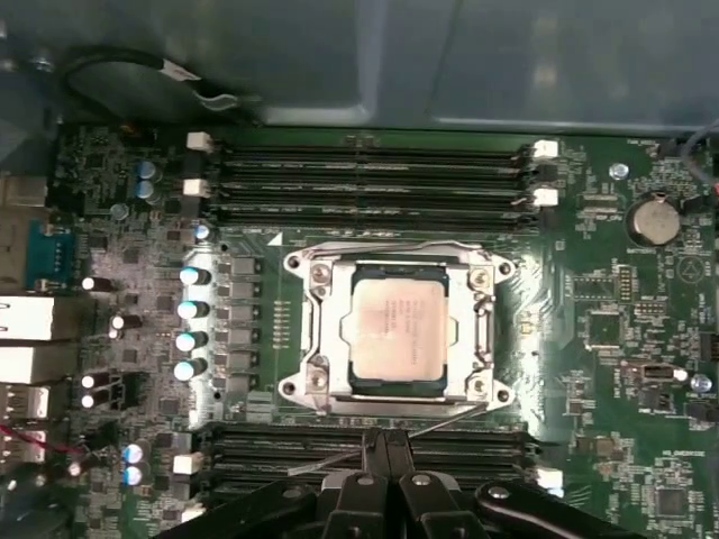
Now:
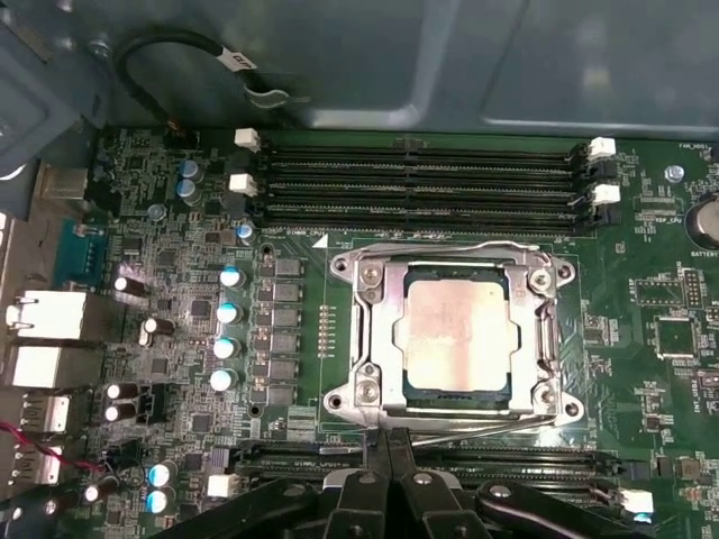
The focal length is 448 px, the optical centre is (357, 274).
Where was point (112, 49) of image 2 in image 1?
[55, 66]
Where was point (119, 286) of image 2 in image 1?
[87, 286]
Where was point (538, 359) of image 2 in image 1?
[474, 352]
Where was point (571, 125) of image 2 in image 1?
[520, 123]
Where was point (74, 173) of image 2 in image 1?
[34, 181]
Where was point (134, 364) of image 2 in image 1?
[106, 354]
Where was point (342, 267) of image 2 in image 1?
[295, 264]
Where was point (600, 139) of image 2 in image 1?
[543, 142]
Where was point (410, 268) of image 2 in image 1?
[358, 267]
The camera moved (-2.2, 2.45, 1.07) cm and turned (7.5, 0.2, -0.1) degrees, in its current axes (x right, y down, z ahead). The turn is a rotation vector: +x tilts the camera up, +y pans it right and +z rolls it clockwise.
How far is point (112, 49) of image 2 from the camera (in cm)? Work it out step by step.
Match in image 1: (55, 66)
Lens distortion: small
With the camera's turn undone = (55, 66) rotated by (-7.5, -0.2, 0.1) degrees = (68, 133)
Shift in y = 133 − 49 = 84 px
Pixels from centre = 133 − 274 = -141 px
Depth = (focal length × move down − pixels from centre × move ahead) / shift = (448 × 2.45 − (-141) × 1.07) / 84 = (1097.6 − (-150.87)) / 84 = 1248.47 / 84 = 14.9 cm
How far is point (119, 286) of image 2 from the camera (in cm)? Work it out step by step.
Match in image 1: (87, 286)
Lens distortion: small
With the camera's turn undone = (87, 286) rotated by (-7.5, -0.2, 0.1) degrees = (81, 345)
Shift in y = 345 − 286 = 59 px
Pixels from centre = 345 − 274 = 71 px
Depth = (focal length × move down − pixels from centre × move ahead) / shift = (448 × 2.45 − 71 × 1.07) / 59 = (1097.6 − 75.97) / 59 = 1021.63 / 59 = 17.3 cm
